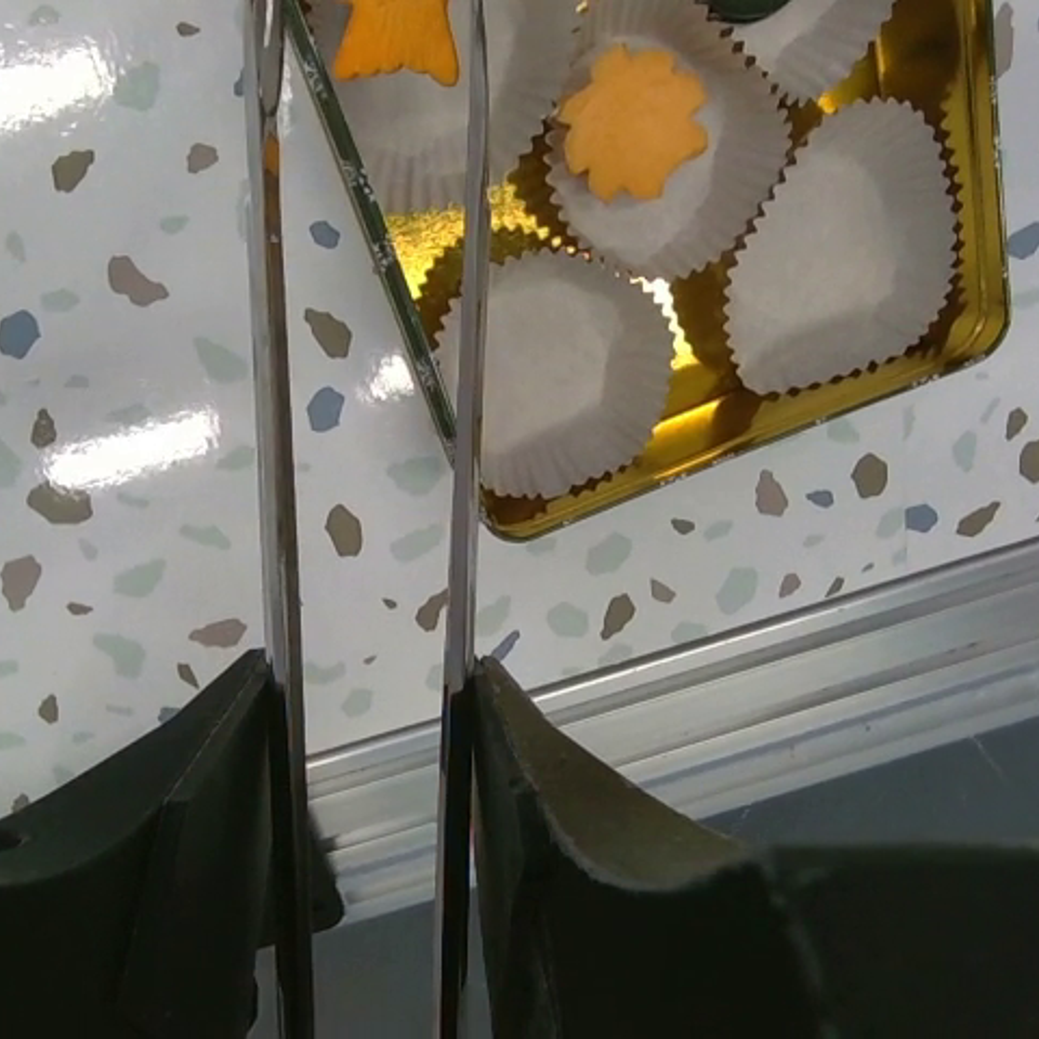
### how wide is the orange flower-shaped cookie at (633, 128), more than 8.5 cm? Return a boolean.
False

### Camera distance of the orange flower-shaped cookie at (633, 128)? Give it in centimeters.
24.3 cm.

